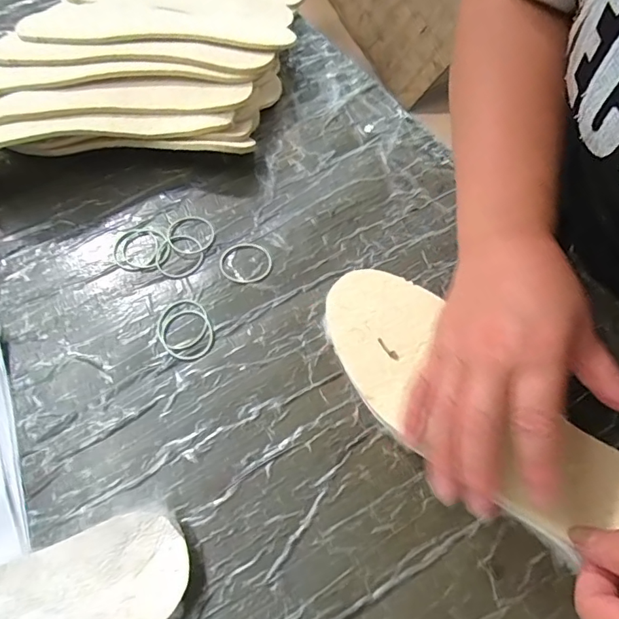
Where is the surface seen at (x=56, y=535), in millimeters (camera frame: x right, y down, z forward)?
(-163, 145, 304)

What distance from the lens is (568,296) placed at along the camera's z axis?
0.272 meters

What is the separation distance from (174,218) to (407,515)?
0.982ft

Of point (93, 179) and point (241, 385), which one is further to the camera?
point (93, 179)

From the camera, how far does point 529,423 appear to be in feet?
0.806

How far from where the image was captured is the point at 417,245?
40.6cm

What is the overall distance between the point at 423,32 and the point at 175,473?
1.588 m

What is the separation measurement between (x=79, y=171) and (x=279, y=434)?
0.307 metres

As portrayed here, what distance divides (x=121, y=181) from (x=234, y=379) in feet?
0.734

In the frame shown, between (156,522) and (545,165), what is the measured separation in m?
0.321

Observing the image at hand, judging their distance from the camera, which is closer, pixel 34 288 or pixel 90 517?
pixel 90 517

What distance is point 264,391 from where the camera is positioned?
0.351 meters

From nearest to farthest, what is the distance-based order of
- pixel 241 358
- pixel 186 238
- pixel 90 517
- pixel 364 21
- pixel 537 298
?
pixel 537 298 < pixel 90 517 < pixel 241 358 < pixel 186 238 < pixel 364 21

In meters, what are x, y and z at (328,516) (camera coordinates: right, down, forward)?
(0.012, 0.133, 0.311)

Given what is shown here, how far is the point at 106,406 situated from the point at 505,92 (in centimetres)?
34.5

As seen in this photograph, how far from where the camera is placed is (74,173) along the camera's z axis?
439mm

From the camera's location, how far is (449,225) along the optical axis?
41.3 cm

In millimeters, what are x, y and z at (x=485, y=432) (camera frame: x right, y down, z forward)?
(89, 62, 251)

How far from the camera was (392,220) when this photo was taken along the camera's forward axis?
419 mm

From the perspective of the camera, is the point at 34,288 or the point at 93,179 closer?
the point at 34,288

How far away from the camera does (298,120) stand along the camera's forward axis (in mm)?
474

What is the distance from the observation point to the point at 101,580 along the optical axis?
27.9 cm

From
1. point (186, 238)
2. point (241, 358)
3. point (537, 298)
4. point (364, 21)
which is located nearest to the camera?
point (537, 298)
